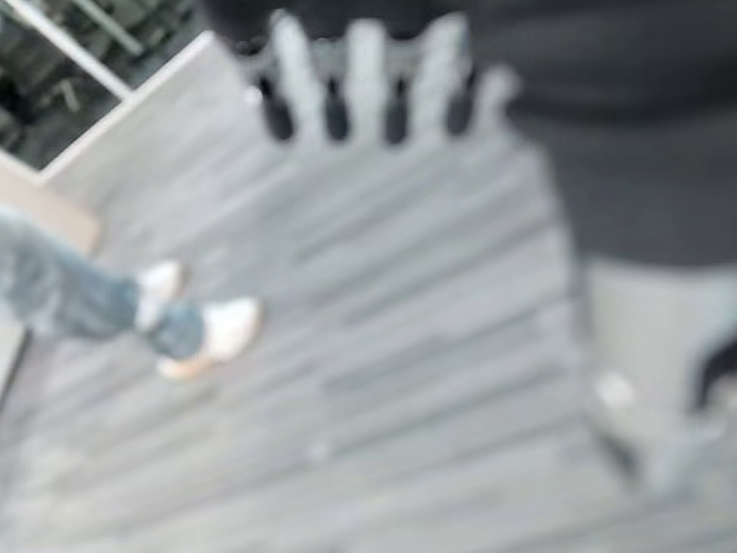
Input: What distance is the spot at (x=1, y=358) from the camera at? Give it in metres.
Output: 1.139 metres
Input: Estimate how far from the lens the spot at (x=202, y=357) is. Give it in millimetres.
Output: 747 millimetres
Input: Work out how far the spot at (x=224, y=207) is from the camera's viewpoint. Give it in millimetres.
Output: 1018 millimetres
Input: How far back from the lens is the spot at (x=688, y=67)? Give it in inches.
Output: 2.5 inches
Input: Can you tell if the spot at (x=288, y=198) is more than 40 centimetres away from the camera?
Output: Yes
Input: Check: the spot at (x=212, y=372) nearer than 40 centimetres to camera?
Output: No
